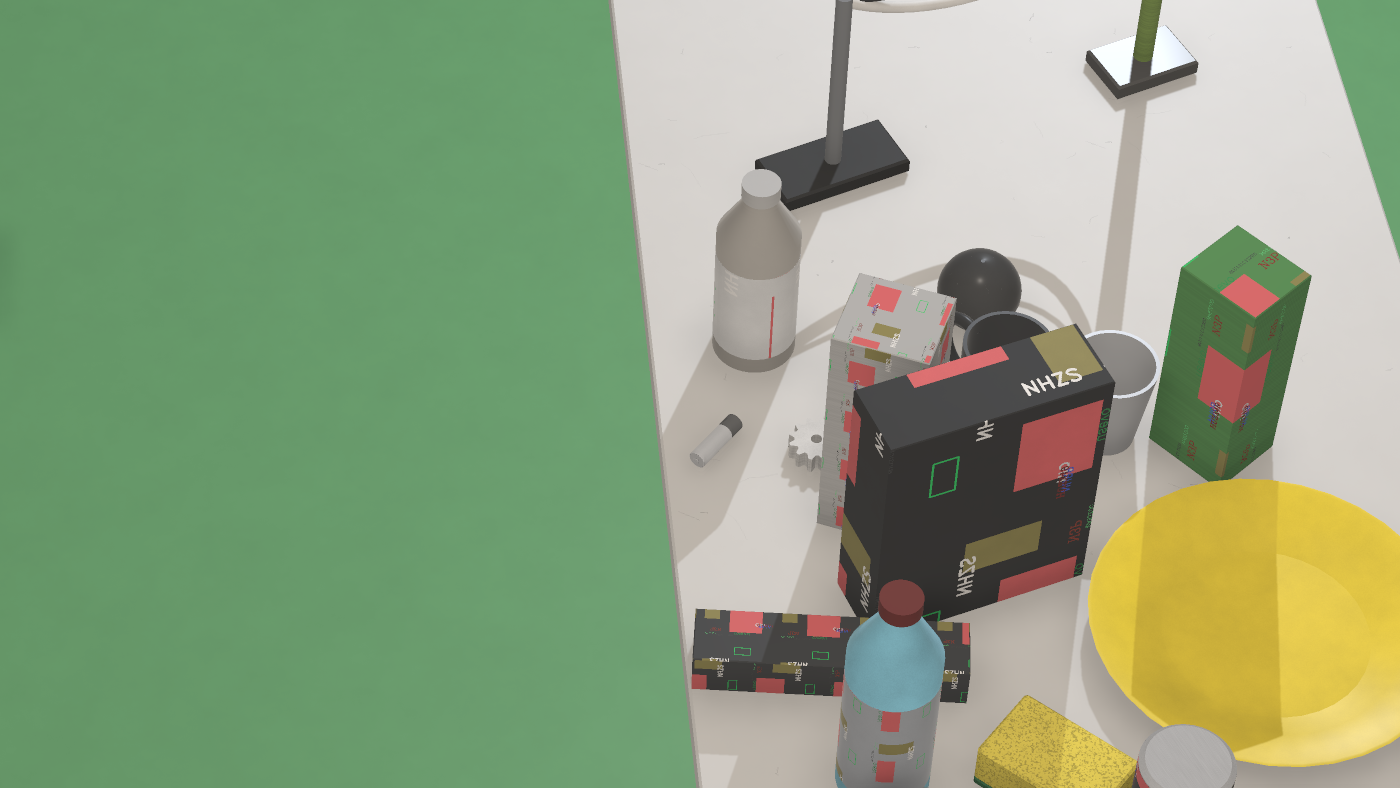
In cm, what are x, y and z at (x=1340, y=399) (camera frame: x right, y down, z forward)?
(50.1, 0.4, 260.2)

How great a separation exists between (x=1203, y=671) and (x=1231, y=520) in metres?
0.14

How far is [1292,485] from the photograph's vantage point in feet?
8.24

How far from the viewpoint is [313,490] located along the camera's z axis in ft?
12.04

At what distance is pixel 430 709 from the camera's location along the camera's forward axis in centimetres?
347.6

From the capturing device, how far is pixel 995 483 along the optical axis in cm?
234.8

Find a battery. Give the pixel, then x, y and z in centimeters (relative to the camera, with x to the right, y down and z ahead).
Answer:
(715, 440), at (1.2, 3.6, 254.1)

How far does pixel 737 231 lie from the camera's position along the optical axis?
8.246ft

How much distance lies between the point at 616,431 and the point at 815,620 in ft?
4.45

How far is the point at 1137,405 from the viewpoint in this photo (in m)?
2.51

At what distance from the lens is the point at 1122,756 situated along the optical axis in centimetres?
232.1

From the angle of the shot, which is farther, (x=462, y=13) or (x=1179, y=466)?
(x=462, y=13)

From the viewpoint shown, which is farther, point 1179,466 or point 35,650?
point 35,650

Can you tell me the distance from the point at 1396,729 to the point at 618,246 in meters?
1.72

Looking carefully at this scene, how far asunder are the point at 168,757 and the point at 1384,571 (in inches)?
56.96

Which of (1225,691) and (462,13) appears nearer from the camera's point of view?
(1225,691)

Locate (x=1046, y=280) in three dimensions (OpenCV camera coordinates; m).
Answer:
(0.279, -0.091, 2.680)

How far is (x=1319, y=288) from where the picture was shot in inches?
105.56
